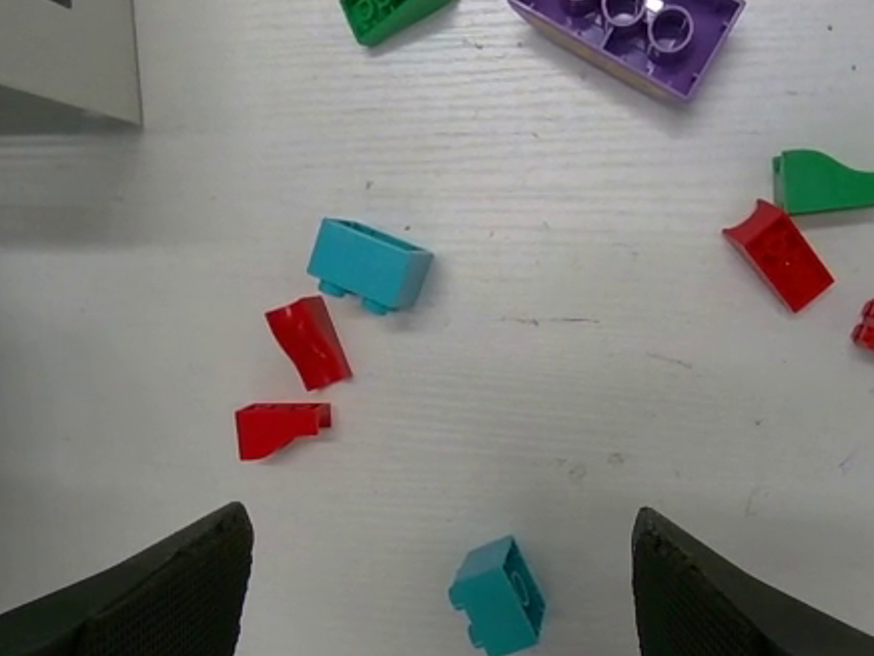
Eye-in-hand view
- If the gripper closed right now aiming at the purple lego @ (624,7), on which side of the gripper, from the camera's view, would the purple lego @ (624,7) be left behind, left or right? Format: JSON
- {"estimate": "right"}
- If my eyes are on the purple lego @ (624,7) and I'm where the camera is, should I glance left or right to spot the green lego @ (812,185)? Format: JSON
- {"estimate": "right"}
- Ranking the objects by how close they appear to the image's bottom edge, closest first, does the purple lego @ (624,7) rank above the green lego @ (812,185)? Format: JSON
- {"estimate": "no"}
